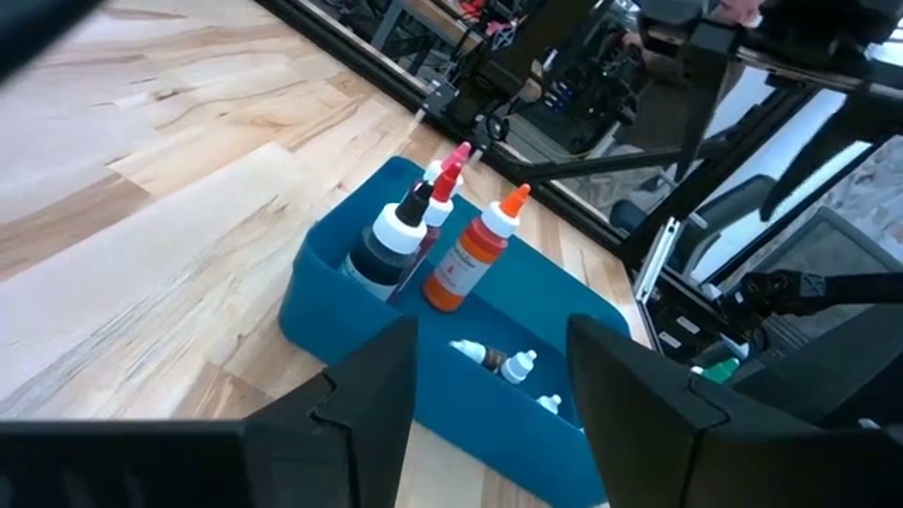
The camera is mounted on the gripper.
remaining stroke from fingertips to the blue bin near <481, 411>: 12.2cm
closest to end effector among the bottle near <481, 244> and the white cap near <397, 234>: the white cap
the blue bin near <481, 411> vert. offset from the gripper axis, wrist cam: down: 11.8cm
